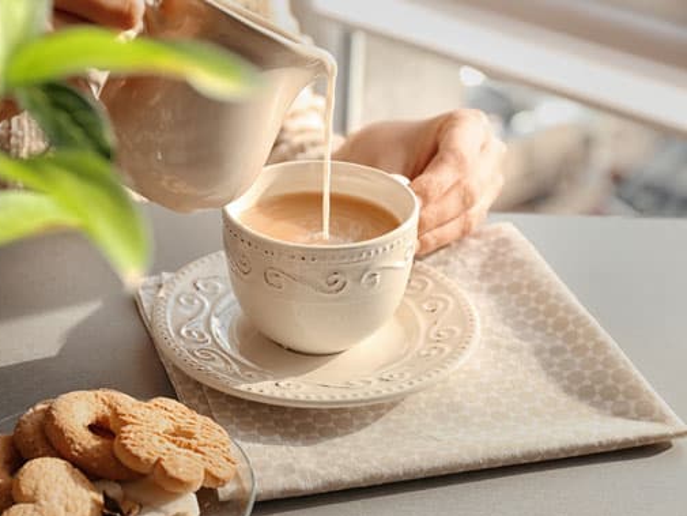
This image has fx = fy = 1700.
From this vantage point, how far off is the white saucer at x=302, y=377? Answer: around 33.5 inches
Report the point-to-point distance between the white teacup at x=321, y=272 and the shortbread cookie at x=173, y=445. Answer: around 5.4 inches
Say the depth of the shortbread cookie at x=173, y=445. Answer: around 29.4 inches
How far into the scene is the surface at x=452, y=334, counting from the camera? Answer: around 34.9 inches
